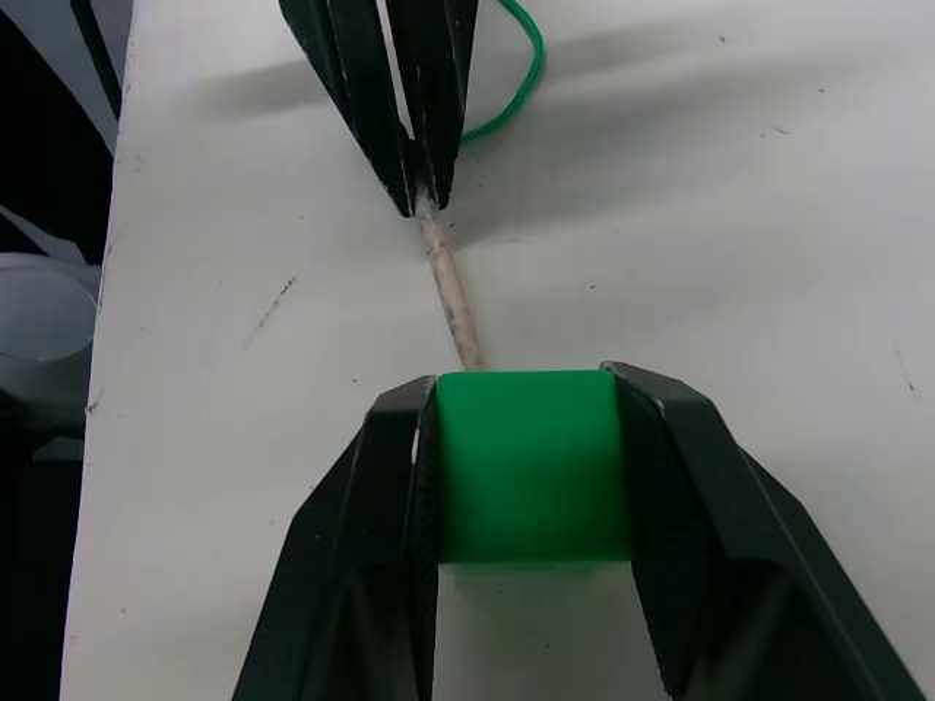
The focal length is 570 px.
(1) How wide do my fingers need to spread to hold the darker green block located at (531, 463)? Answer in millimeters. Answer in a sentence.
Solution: A grasp on the darker green block located at (531, 463) requires a jaw opening of about 26mm.
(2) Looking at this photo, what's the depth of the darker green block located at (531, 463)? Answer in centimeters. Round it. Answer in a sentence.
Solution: From the viewpoint of this photo, the darker green block located at (531, 463) is 8cm away.
